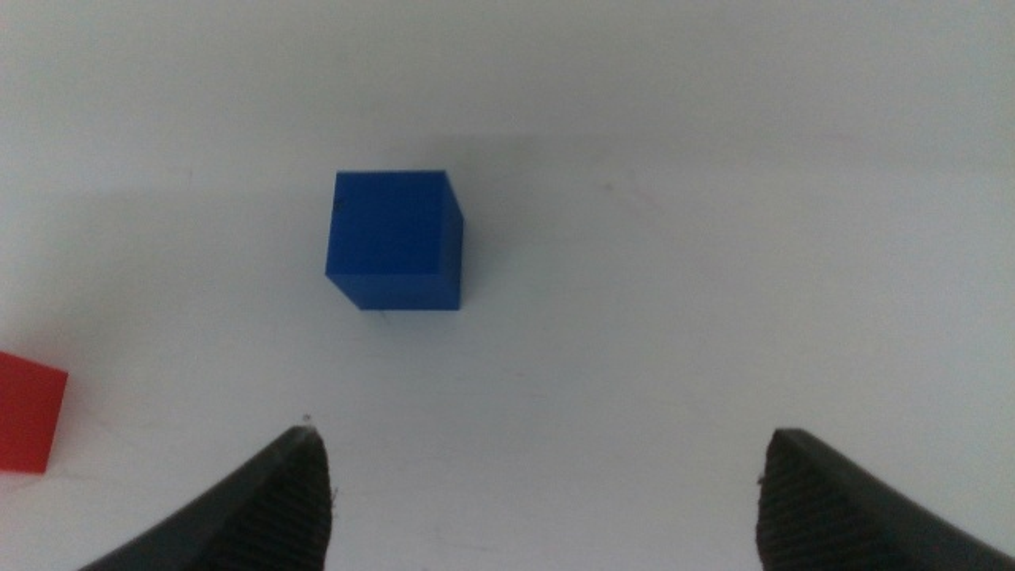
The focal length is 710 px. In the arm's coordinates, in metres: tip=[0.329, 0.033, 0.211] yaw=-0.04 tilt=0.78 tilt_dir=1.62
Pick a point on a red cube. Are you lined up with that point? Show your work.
Red cube: pixel (29, 413)
Where the gripper would land if lowered vertically: (566, 562)
Error right in the image ≈ -0.242 m
Error up in the image ≈ 0.062 m
Image right, in the arm's axes = (cos(yaw), sin(yaw)) = (cos(-0.04), sin(-0.04)) = (0.999, -0.040)
Image up, in the arm's axes = (-sin(yaw), cos(yaw)) = (0.040, 0.999)
Move = error right * image right + error up * image up = -0.242 * (0.999, -0.040) + 0.062 * (0.040, 0.999) = (-0.239, 0.072) m
New position = tip + move = (0.329, 0.033) + (-0.239, 0.072) = (0.090, 0.105) m
Length of the move = sqrt((-0.239)^2 + 0.072^2) = 0.250 m
Lined up (within 0.02 m)? 0.250 >= 0.02, so no
